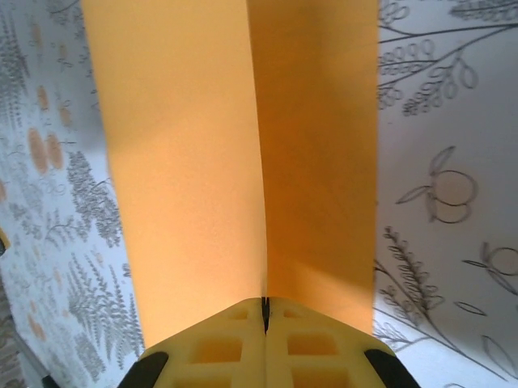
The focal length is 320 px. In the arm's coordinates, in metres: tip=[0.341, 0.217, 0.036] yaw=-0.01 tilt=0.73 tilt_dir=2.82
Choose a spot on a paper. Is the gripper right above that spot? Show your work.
Paper: at (195, 162)
Spot straight below the gripper: (309, 281)
Offset right in the picture ≈ -0.047 m
Offset up in the picture ≈ 0.040 m
Picture right, in the arm's axes = (cos(yaw), sin(yaw)) = (cos(-0.01), sin(-0.01)) = (1.000, -0.010)
Picture up, in the arm's axes = (-sin(yaw), cos(yaw)) = (0.010, 1.000)
Move = offset right · picture right + offset up · picture up = -0.047 · (1.000, -0.010) + 0.040 · (0.010, 1.000) = (-0.047, 0.040) m
Goal = tip + move = (0.341, 0.217) + (-0.047, 0.040) = (0.294, 0.257) m
Length of the move = √((-0.047)² + 0.040²) = 0.062 m
Lined up (within 0.02 m)? 0.062 ≥ 0.02, so no
